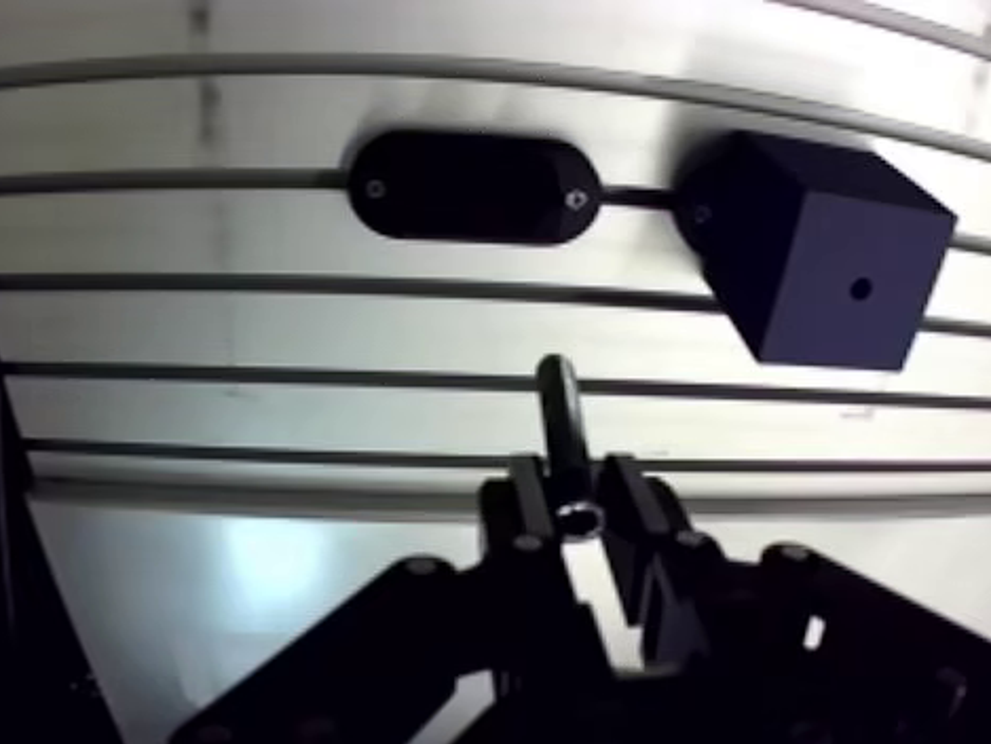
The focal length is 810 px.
max dimension of the black oval bolt holder: 10.6 centimeters.
farther one between the black oval bolt holder and the dark blue block: The black oval bolt holder.
